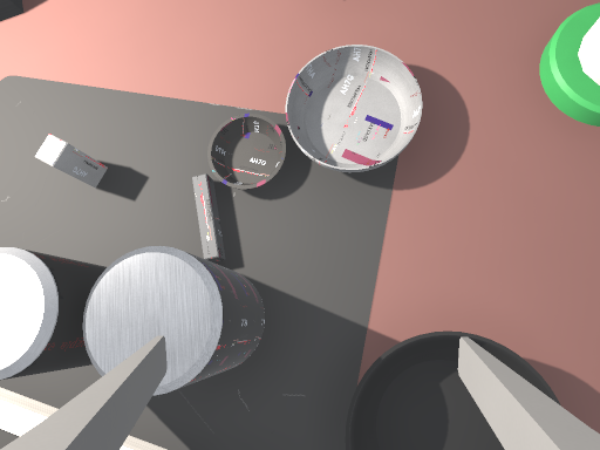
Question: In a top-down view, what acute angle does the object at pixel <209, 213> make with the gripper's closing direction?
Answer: 79 degrees.

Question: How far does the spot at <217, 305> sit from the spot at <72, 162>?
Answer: 18.6 cm.

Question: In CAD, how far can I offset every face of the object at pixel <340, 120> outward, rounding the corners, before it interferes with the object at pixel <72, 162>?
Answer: 15.4 cm.

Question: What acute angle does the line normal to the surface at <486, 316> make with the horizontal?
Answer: 90 degrees.

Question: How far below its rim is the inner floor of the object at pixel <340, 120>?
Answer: 2.2 cm.

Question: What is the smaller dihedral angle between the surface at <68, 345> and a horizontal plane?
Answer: 90 degrees.

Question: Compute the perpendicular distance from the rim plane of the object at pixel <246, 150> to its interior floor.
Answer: 1.5 cm.

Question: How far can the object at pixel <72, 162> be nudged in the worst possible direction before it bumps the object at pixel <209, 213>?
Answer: 8.0 cm.

